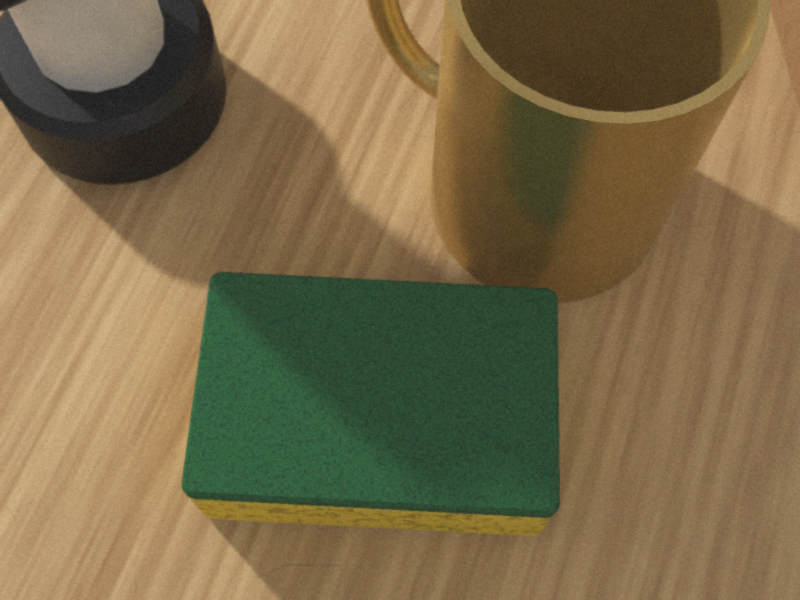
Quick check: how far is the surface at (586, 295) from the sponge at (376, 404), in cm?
The distance is about 8.6 cm.

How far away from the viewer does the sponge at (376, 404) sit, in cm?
It's 26.8 cm away.

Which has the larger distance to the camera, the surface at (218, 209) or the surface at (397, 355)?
Looks like the surface at (218, 209).

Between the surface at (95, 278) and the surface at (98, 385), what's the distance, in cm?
Best guess: 3.6 cm.

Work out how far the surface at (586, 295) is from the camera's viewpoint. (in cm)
I'd say 31.5 cm.

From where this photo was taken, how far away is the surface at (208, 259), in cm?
It's about 32.2 cm away.

